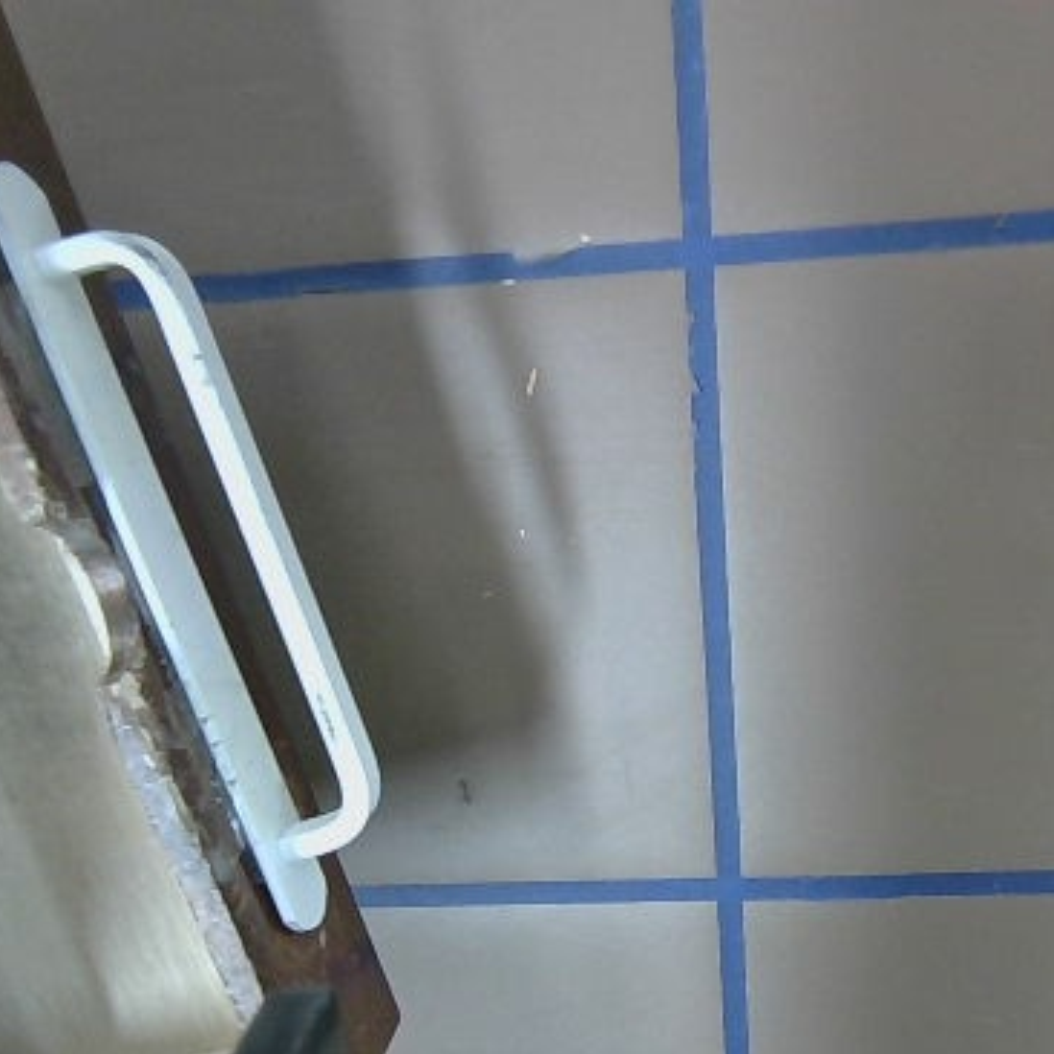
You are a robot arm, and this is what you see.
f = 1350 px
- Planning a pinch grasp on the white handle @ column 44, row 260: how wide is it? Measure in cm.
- ~3.7 cm
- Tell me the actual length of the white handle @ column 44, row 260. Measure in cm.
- ~16.2 cm
